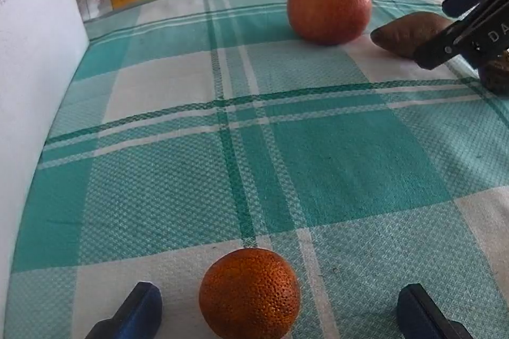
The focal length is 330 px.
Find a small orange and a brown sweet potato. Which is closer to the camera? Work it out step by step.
Small orange: pixel (249, 305), depth: about 9.1 cm
Brown sweet potato: pixel (406, 31), depth: about 20.4 cm
Depths: 9.1 < 20.4
Closer: small orange
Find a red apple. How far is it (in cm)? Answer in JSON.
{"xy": [327, 5], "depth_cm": 20.8}
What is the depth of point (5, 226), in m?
0.125
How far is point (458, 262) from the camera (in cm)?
12.3
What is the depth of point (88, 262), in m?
0.127
